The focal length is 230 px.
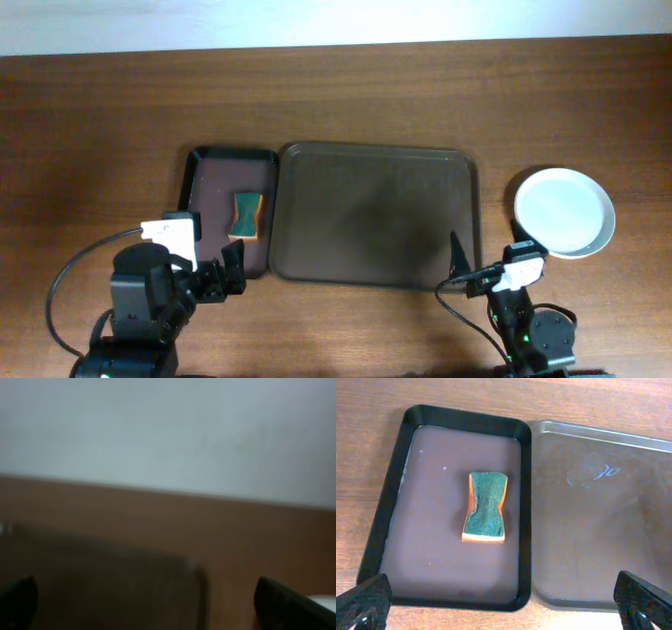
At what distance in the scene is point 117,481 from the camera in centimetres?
63.6

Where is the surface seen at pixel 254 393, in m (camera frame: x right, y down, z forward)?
(0.193, -0.248, 0.525)

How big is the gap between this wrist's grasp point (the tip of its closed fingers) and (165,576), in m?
0.264

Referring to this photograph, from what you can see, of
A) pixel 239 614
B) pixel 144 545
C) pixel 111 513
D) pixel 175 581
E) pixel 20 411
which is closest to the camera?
pixel 239 614

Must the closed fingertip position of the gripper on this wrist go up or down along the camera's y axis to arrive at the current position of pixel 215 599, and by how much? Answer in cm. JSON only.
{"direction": "down", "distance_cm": 9.7}

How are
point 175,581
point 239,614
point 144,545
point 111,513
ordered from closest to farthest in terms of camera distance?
point 239,614 → point 175,581 → point 144,545 → point 111,513

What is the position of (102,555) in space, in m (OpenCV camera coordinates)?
(-0.112, 0.087, 0.375)

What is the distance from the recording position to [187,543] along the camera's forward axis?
432 millimetres

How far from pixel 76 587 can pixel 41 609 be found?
5.2 centimetres

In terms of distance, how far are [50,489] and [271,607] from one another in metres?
0.629

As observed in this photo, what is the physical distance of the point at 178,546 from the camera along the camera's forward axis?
42.0 cm

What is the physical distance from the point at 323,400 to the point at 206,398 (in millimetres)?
250

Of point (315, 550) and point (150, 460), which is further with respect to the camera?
point (150, 460)

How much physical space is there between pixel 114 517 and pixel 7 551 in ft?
0.699

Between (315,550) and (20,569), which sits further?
(315,550)

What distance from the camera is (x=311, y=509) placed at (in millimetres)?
611

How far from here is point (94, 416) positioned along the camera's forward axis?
0.565 meters

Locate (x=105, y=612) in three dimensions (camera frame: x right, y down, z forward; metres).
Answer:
(-0.079, 0.137, 0.280)

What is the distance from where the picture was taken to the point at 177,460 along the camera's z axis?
1.967 ft

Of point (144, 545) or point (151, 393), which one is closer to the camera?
point (144, 545)

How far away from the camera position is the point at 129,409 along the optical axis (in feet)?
1.816

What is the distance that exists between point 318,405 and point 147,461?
1.326 feet

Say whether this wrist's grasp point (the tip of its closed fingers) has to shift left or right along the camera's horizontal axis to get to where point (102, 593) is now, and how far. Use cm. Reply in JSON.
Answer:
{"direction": "left", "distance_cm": 8.0}

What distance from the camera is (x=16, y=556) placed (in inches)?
13.86

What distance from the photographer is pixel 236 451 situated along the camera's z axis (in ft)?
1.900

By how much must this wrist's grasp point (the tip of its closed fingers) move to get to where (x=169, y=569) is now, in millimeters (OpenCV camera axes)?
(11, 70, 266)

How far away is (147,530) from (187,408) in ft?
1.006
